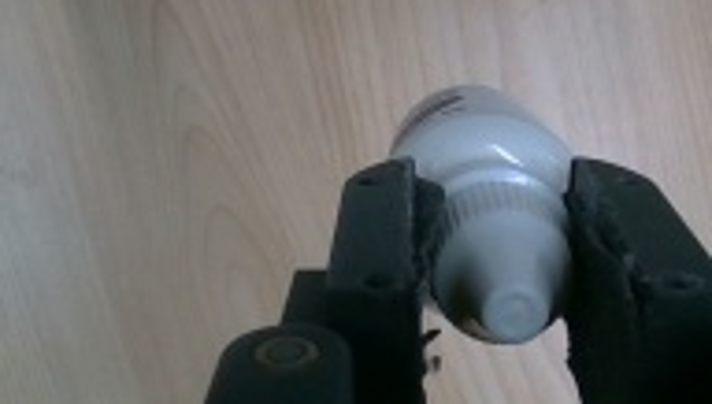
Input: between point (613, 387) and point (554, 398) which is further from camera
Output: point (554, 398)
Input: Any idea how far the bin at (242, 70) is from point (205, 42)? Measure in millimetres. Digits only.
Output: not found
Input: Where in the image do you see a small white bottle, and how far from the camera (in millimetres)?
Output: (487, 202), 98 millimetres
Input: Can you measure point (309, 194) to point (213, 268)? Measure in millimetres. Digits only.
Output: 44
